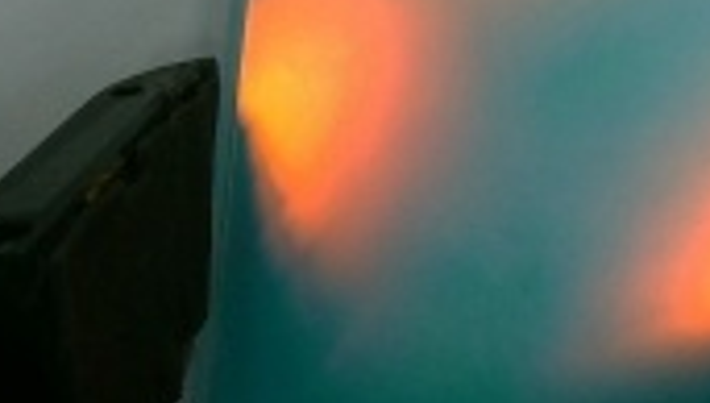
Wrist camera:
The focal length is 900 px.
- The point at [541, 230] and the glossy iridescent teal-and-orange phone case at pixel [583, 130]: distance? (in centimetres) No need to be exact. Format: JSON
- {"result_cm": 1}
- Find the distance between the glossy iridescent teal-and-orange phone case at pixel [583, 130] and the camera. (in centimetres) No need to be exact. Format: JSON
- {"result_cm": 8}
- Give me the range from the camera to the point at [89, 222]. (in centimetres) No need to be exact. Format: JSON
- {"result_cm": 7}
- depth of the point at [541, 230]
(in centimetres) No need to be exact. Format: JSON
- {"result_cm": 8}
